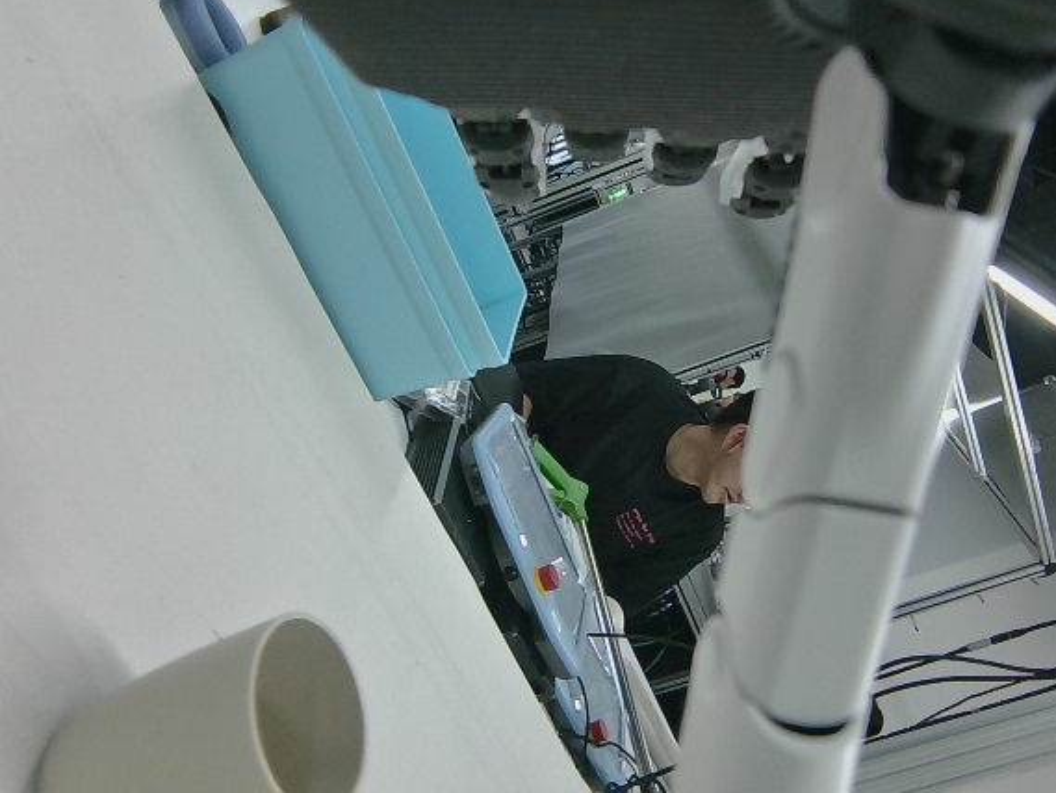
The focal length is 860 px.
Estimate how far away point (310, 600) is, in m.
0.547
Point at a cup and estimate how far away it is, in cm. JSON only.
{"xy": [225, 719], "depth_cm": 30.1}
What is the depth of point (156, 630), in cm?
41.4
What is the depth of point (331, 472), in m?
0.631
